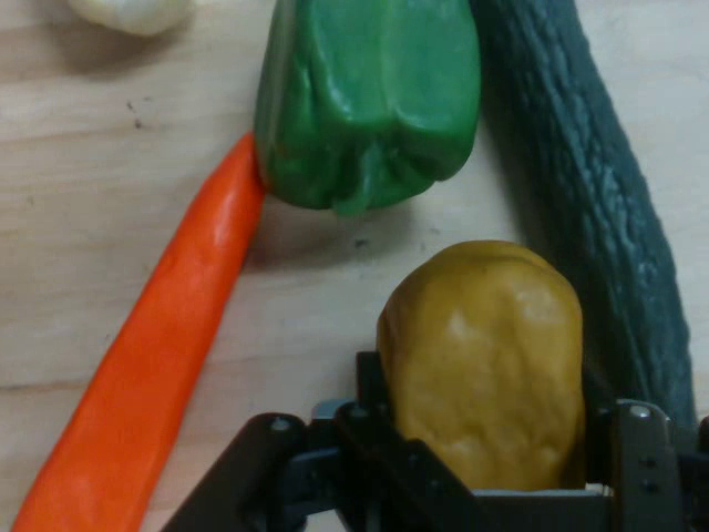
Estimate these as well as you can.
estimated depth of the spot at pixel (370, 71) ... 191 millimeters
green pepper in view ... Y
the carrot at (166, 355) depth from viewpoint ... 218 millimeters
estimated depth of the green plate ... Not found
